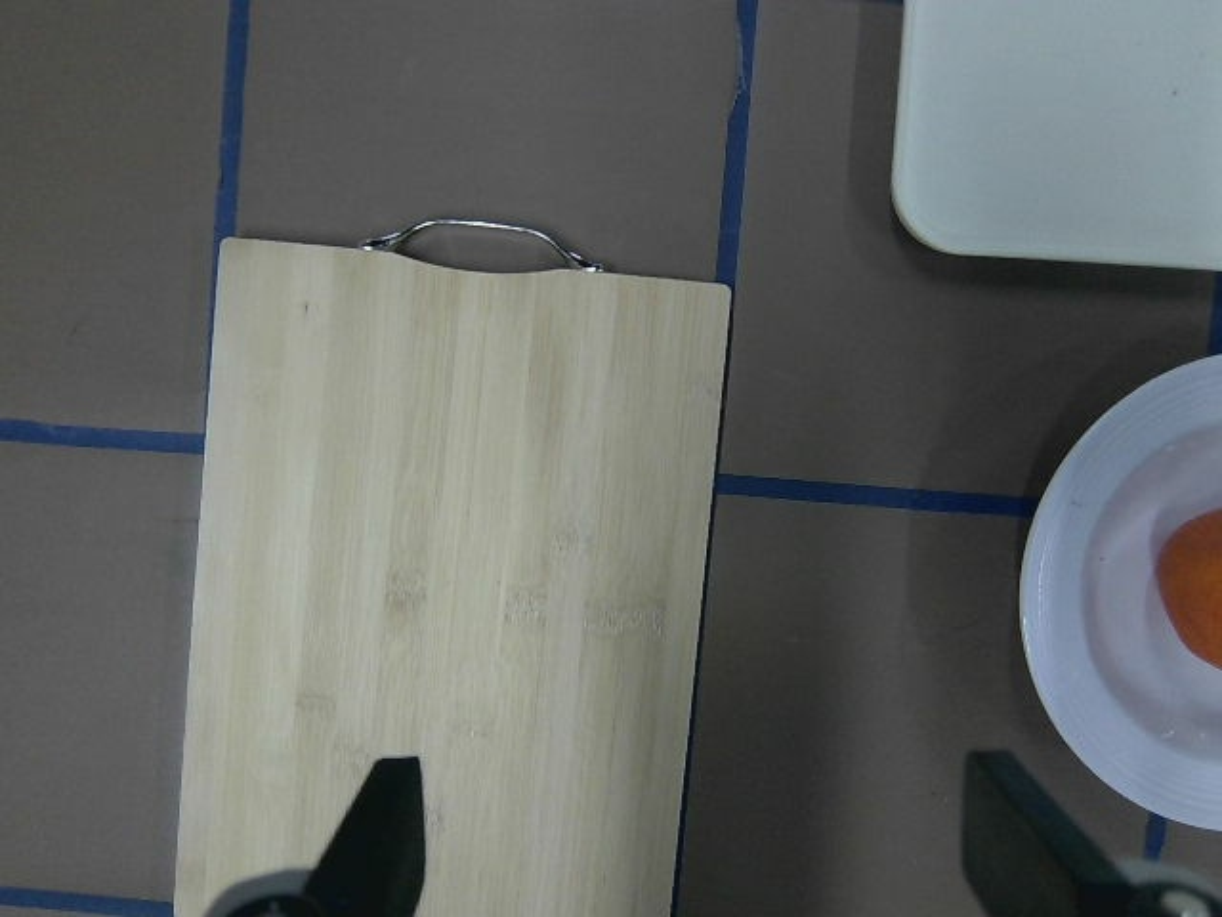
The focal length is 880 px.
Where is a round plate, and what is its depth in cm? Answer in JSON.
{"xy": [1131, 698], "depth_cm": 41.3}
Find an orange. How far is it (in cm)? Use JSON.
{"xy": [1190, 558], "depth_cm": 40.1}
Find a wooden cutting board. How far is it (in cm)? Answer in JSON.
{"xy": [461, 459], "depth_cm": 41.7}
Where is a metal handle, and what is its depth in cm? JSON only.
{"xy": [388, 243], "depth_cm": 41.7}
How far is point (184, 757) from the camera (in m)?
0.42
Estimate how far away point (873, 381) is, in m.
0.42
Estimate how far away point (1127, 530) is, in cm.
41.1
